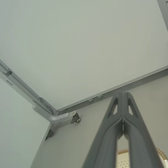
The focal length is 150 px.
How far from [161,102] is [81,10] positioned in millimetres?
612

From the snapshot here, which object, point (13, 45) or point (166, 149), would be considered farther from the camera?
point (13, 45)

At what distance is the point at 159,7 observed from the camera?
2.026ft

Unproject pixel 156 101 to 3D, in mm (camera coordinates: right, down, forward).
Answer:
(384, 94, 726)

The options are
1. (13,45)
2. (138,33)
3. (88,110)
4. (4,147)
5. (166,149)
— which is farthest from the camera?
(88,110)

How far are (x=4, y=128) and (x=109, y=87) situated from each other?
614 millimetres

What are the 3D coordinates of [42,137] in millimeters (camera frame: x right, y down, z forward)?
(-253, 336, 1003)

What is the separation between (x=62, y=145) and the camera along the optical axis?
0.977m

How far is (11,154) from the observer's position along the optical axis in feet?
2.693

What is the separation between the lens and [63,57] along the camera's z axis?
91.1 cm

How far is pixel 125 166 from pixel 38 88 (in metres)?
0.806

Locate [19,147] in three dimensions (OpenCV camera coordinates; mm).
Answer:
(-336, 337, 865)

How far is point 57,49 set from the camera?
0.886 m

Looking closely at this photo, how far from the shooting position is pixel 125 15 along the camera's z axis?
0.680 metres

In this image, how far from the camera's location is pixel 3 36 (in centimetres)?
92.0

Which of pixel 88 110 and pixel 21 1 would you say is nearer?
pixel 21 1

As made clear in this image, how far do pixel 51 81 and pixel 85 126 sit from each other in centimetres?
37.7

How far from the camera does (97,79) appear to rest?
946mm

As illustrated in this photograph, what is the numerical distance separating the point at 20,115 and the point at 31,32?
1.562 feet

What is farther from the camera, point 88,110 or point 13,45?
point 88,110

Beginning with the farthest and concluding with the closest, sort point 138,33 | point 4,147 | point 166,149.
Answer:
point 4,147
point 138,33
point 166,149

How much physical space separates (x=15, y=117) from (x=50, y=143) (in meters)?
0.308

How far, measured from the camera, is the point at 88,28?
30.16 inches
